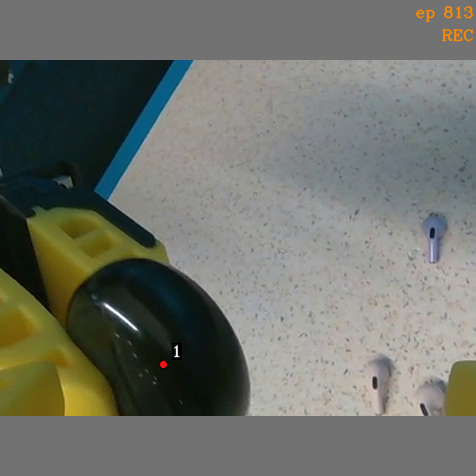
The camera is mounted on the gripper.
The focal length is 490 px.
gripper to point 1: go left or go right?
Left, no doubt.

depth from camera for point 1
I'd estimate 95 mm.

